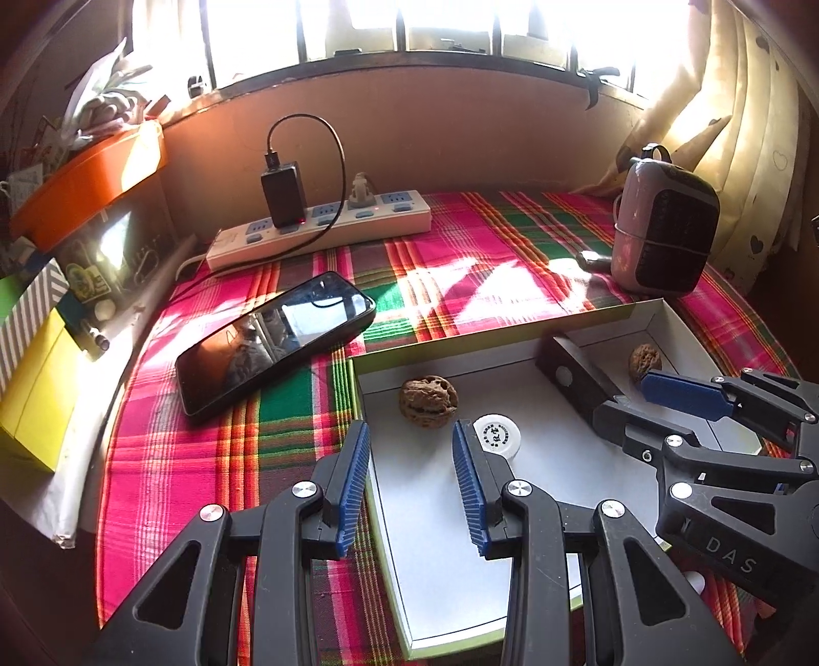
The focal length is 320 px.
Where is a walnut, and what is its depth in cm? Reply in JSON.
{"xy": [428, 401], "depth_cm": 15.5}
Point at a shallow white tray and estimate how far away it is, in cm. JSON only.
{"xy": [448, 595], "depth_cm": 11.1}
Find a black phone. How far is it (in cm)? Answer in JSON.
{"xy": [322, 313], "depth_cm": 22.9}
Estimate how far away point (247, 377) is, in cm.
19.0
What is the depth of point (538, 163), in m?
0.416
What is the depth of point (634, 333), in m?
0.210
